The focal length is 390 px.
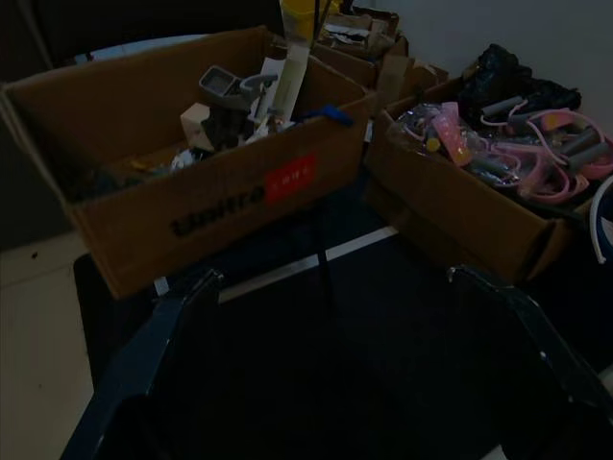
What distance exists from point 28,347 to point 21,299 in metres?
0.14

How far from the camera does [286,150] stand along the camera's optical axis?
53.6 cm

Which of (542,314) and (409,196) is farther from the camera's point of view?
(409,196)

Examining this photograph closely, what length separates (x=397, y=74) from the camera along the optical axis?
124.0cm

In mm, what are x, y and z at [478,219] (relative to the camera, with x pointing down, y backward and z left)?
(-24, -875, -385)

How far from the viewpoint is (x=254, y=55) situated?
0.76 metres

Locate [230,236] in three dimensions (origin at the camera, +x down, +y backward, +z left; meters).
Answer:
(0.010, -0.589, 0.114)

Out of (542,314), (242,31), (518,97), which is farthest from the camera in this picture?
(518,97)

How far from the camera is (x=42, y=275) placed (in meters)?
1.00

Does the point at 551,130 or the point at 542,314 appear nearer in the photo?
the point at 542,314

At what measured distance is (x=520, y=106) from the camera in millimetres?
953

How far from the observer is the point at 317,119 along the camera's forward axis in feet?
1.75

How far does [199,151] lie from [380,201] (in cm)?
64.5

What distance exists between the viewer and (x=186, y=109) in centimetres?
74.0

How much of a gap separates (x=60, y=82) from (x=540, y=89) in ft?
3.50

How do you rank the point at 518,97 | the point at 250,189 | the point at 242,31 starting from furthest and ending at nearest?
the point at 518,97
the point at 242,31
the point at 250,189

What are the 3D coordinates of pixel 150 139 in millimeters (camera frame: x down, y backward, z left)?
(-167, -728, 289)

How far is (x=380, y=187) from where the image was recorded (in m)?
1.13

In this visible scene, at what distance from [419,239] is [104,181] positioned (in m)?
0.81

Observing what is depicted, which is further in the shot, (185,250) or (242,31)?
(242,31)

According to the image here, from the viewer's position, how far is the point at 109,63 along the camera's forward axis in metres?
0.61

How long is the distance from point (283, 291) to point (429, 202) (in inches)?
16.66

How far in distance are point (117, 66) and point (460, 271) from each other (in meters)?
0.67
